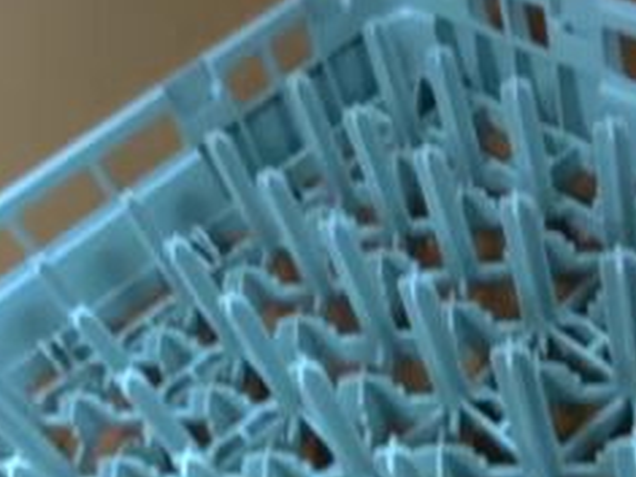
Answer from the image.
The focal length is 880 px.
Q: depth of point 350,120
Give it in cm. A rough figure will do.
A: around 45 cm
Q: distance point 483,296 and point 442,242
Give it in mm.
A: around 32 mm
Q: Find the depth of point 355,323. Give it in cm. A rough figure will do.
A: around 43 cm
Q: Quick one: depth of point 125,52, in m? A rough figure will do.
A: around 0.56 m
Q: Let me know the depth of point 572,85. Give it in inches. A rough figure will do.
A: around 18 in
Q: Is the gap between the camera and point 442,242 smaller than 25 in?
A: yep
